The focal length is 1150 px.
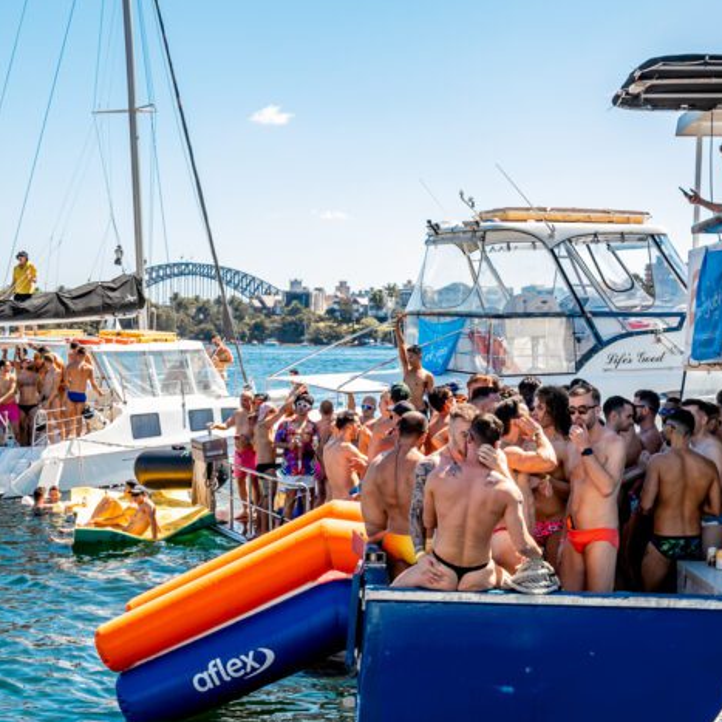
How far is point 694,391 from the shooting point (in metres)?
17.1

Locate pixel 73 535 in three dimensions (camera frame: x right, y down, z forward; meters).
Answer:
(-4.50, 2.73, 17.93)

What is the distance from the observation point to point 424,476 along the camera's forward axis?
24.0 feet

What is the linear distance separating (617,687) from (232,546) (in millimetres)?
11054

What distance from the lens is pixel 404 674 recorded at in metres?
6.53

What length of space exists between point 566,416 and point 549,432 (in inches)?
6.0

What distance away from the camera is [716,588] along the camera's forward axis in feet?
22.5

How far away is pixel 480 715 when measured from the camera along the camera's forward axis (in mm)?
6532

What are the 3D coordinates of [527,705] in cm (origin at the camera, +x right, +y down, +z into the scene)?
(94, 195, 650)

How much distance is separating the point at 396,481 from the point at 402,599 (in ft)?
5.96

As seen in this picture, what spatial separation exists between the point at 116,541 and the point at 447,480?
11.1 m

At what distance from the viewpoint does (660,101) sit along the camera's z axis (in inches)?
419

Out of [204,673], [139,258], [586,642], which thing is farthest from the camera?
[139,258]

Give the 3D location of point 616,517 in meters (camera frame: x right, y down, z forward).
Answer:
(1.61, 0.98, 7.24)

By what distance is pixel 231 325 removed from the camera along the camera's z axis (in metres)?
25.2

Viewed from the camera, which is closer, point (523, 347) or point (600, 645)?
point (600, 645)

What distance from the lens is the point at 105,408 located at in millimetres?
22555

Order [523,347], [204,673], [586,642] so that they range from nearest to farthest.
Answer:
[586,642] → [204,673] → [523,347]

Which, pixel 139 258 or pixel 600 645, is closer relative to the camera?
pixel 600 645

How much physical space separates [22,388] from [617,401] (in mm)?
16068

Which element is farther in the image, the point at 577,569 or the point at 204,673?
the point at 204,673

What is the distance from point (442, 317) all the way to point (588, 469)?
35.1ft

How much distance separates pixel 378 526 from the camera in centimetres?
837
